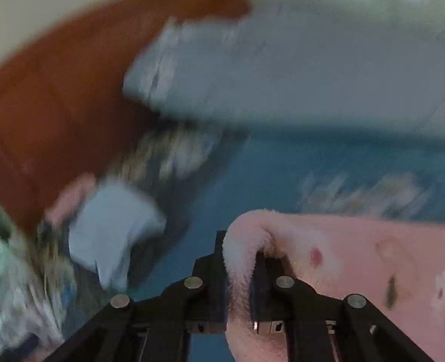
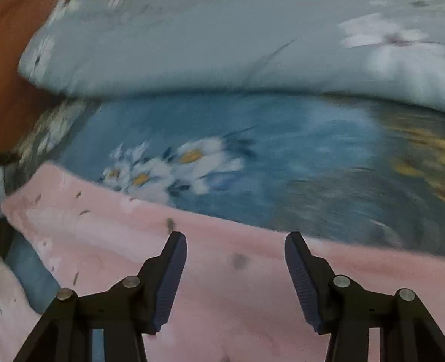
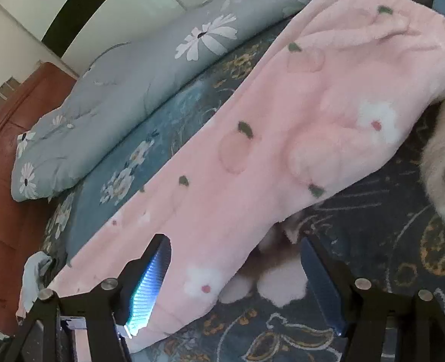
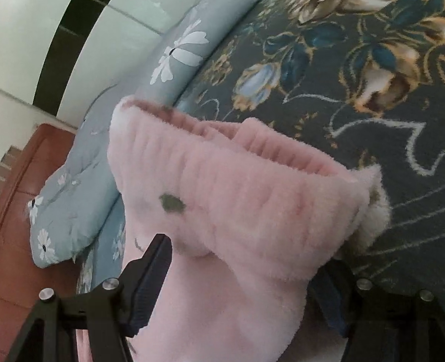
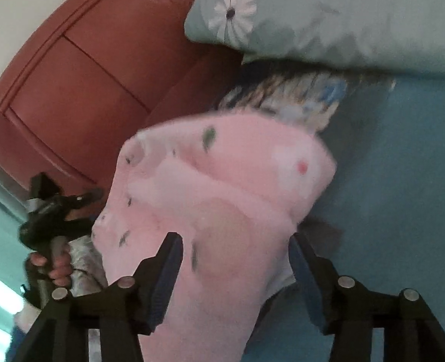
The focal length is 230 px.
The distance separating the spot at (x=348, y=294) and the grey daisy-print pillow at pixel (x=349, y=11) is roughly 484 millimeters.
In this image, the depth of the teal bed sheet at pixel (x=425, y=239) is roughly 149 millimeters.
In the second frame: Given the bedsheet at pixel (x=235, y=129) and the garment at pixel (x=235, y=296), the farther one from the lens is the bedsheet.
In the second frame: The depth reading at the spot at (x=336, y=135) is 232 millimeters.
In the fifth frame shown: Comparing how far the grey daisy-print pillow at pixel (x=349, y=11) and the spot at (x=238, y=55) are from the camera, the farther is the spot at (x=238, y=55).
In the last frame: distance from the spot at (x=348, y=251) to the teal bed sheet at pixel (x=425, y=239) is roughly 83 millimeters
